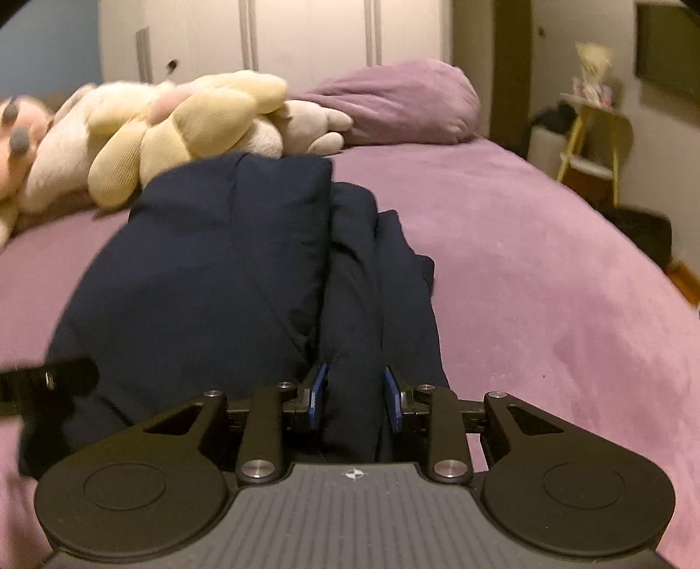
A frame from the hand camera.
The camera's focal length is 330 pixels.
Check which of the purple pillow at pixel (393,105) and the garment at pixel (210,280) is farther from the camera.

The purple pillow.

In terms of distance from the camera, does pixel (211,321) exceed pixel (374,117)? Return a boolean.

False

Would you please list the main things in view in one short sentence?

I can see a dark navy fabric item, soft plush toys, a purple bundle, a pinkish-purple bed, white cabinet doors, a small wooden-legged stand and a black gripper.

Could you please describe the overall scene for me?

This looks like a bedroom, seen from just behind a black gripper whose jaws are near a dark navy piece of fabric. The fabric is on a bed with a pinkish-purple cover, with soft toys and a purple bundle farther back. White cabinet doors stand behind the bed, and a small stand with wooden legs is off to the right.

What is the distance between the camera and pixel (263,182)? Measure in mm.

233 mm.

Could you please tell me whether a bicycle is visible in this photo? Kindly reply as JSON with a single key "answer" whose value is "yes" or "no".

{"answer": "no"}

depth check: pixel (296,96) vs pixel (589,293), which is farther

Pixel (296,96).

